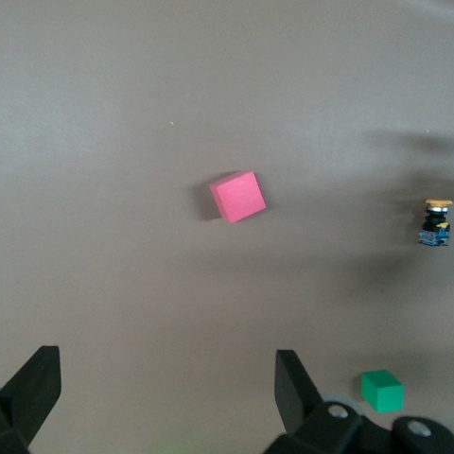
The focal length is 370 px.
Moving the pink cube located at <237, 194> toward the green cube located at <380, 388>: is that a move to the left or to the right in this view? -> right
With an aperture of 2 inches, is the gripper wide enough for the pink cube located at <237, 194>? Write 1 for yes and 0 for no. -> 0
In the wrist camera image, which vertical direction is the pink cube located at <237, 194> from the green cube located at <380, 388>? Reply with down or up. -> up
